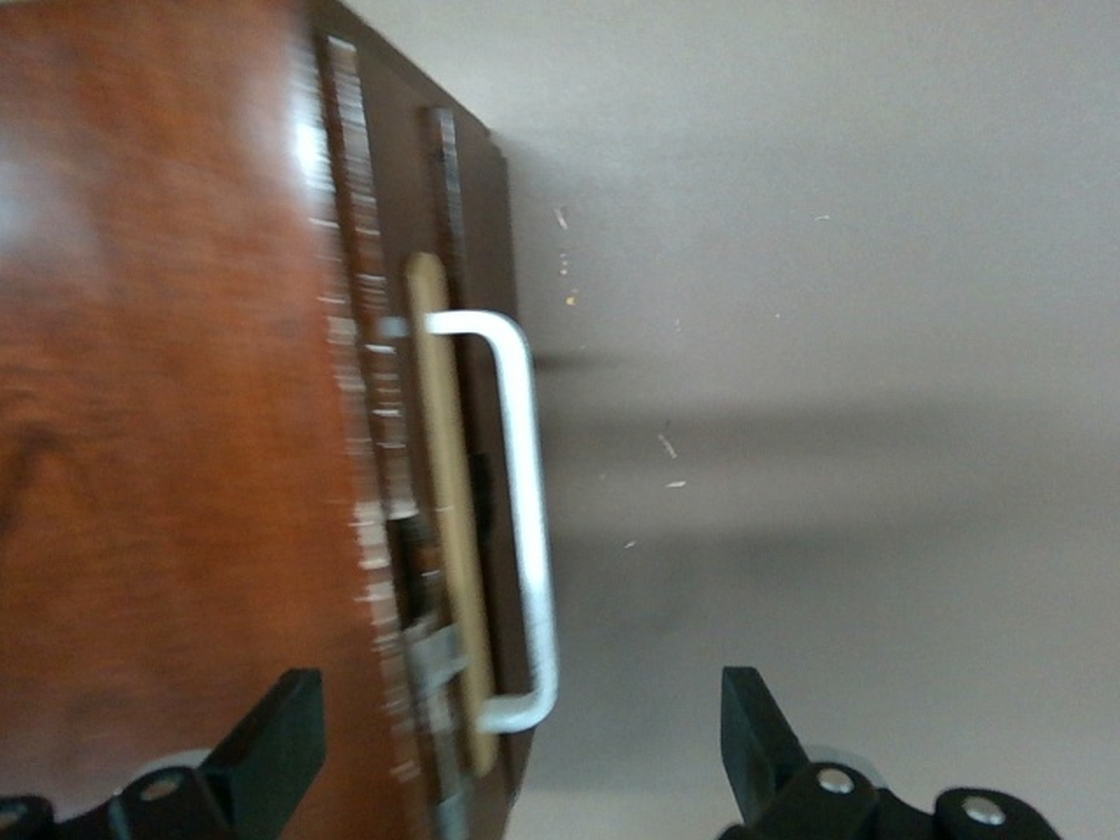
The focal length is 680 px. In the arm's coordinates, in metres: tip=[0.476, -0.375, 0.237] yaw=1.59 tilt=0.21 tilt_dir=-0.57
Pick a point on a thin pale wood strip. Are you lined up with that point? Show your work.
Thin pale wood strip: pixel (448, 524)
Spot straight below the gripper: (595, 426)
Offset right in the picture ≈ -0.038 m
Offset up in the picture ≈ 0.011 m (measured parallel to the ground, though from here the point appears below the landing spot)
Picture right, in the arm's axes = (cos(yaw), sin(yaw)) = (cos(1.59), sin(1.59)) = (-0.019, 1.000)
Picture up, in the arm's axes = (-sin(yaw), cos(yaw)) = (-1.000, -0.019)
Move = offset right × picture right + offset up × picture up = -0.038 × (-0.019, 1.000) + 0.011 × (-1.000, -0.019) = (-0.010, -0.038) m
Target = tip + move = (0.476, -0.375) + (-0.010, -0.038) = (0.466, -0.413) m
Distance to move = √((-0.010)² + (-0.038)²) = 0.039 m
Lined up (within 0.02 m)? 0.039 ≥ 0.02, so no
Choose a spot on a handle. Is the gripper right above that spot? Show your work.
Handle: pixel (527, 510)
Spot straight below the gripper: (595, 426)
Offset right in the picture ≈ -0.013 m
Offset up in the picture ≈ 0.011 m (measured parallel to the ground, though from here the point appears below the landing spot)
Picture right, in the arm's axes = (cos(yaw), sin(yaw)) = (cos(1.59), sin(1.59)) = (-0.019, 1.000)
Picture up, in the arm's axes = (-sin(yaw), cos(yaw)) = (-1.000, -0.019)
Move = offset right × picture right + offset up × picture up = -0.013 × (-0.019, 1.000) + 0.011 × (-1.000, -0.019) = (-0.011, -0.013) m
Target = tip + move = (0.476, -0.375) + (-0.011, -0.013) = (0.465, -0.388) m
Distance to move = √((-0.011)² + (-0.013)²) = 0.017 m
Lined up (within 0.02 m)? 0.017 < 0.02, so yes
